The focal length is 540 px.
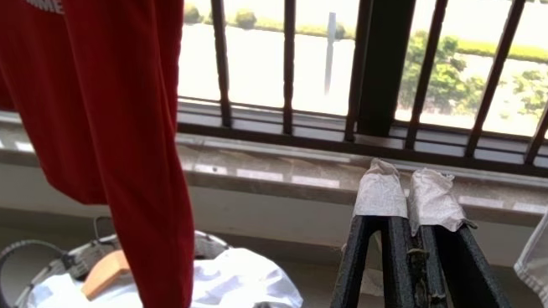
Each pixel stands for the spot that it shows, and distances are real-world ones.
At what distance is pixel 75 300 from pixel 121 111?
1.937ft

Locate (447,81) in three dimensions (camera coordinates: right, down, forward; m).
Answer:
(0.335, -0.140, 1.021)

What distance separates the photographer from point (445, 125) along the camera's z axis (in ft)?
3.571

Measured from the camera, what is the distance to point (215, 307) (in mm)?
795

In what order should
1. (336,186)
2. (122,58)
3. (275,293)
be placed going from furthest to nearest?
1. (336,186)
2. (275,293)
3. (122,58)

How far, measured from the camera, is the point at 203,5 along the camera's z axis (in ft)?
3.480

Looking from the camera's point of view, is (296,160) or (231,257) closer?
(231,257)

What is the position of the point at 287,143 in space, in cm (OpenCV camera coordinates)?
(3.3, -2.0, 113.5)

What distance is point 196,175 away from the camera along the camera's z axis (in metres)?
1.142

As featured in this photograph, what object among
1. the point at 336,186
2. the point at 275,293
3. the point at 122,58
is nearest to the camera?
the point at 122,58

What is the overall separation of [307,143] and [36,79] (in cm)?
70.4

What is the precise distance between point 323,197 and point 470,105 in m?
0.348

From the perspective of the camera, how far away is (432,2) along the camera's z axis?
0.923 metres

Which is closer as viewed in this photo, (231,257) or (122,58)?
(122,58)

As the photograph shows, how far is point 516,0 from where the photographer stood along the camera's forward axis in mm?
883

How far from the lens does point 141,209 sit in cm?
40.0

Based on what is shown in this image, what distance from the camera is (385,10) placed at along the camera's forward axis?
36.11 inches

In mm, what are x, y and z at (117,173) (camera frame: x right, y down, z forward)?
(-101, 14, 381)

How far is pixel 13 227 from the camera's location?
4.702 ft

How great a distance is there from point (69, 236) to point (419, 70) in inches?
36.45

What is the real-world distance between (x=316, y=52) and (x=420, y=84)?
0.207 m

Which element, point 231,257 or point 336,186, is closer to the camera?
point 231,257

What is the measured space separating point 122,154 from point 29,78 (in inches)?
6.14
